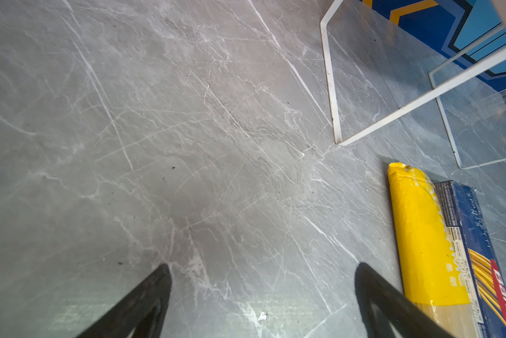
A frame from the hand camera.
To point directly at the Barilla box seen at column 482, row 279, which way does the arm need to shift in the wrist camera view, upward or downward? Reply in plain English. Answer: Head down to aim at the Barilla box.
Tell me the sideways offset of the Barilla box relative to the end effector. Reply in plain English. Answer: I'd say 0.259 metres to the right.
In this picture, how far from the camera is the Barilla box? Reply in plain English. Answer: Depth: 0.223 metres.
